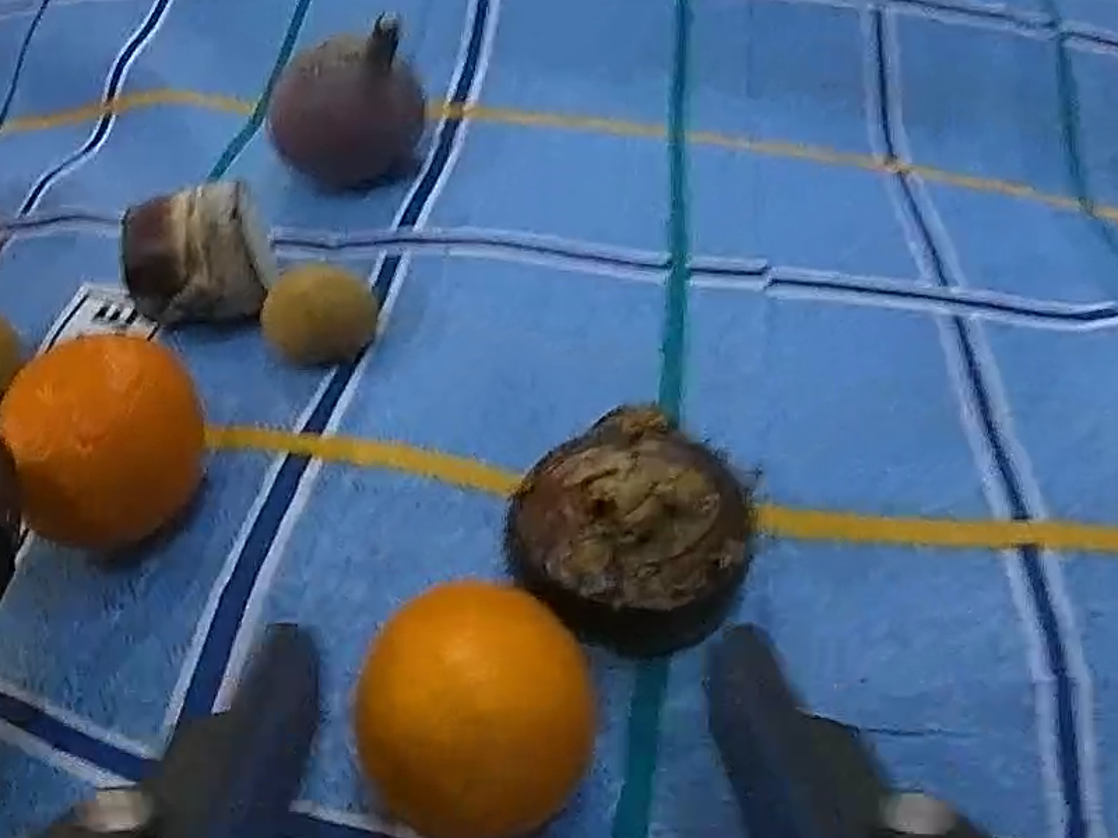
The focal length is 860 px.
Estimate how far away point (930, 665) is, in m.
0.135
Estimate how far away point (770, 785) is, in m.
0.087
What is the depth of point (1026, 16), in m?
0.263
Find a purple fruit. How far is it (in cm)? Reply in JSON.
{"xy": [347, 112], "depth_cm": 24.2}
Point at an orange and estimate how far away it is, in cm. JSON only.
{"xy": [480, 711], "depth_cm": 10.6}
